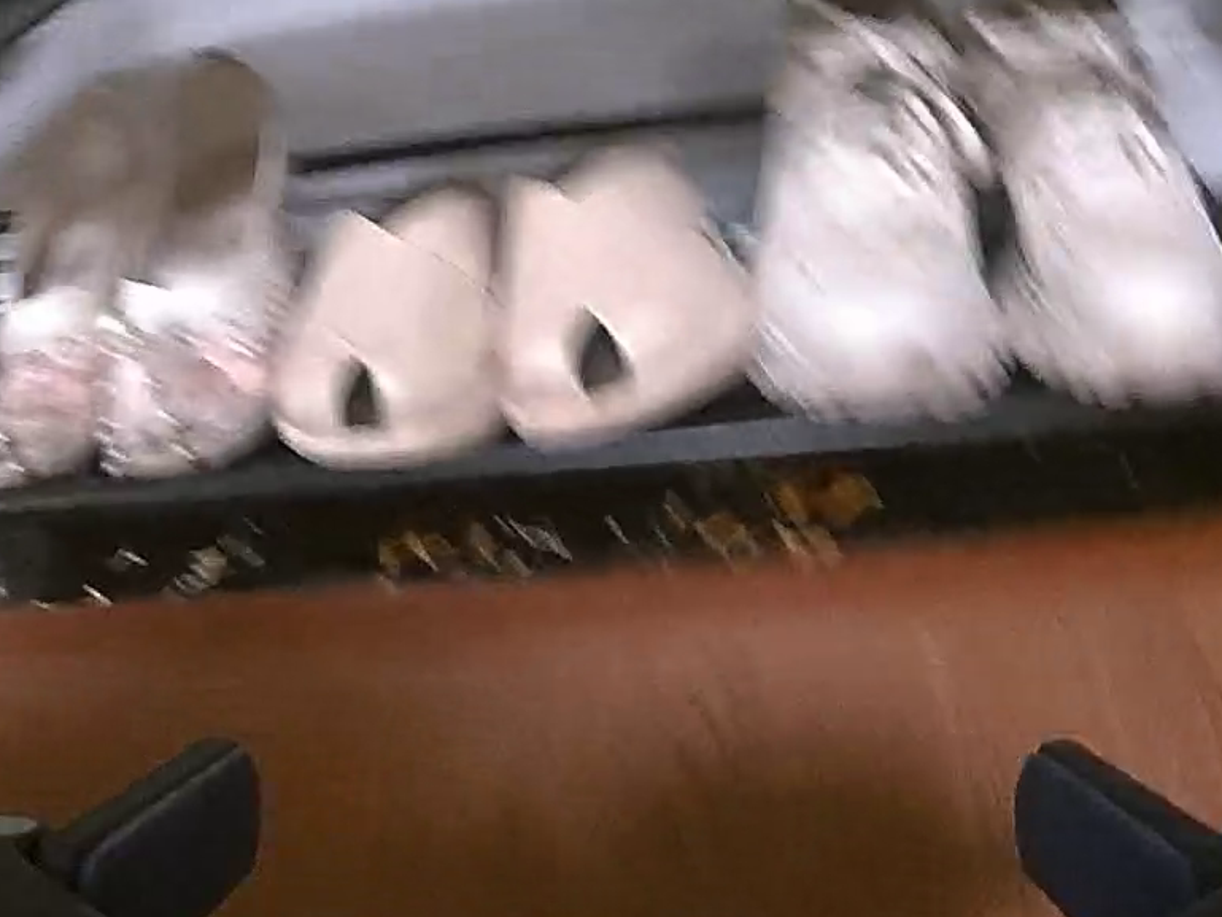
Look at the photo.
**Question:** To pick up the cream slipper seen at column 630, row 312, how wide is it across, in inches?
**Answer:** Around 3.4 inches across.

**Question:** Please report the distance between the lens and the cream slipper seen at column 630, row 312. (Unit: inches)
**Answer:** 15.6 inches.

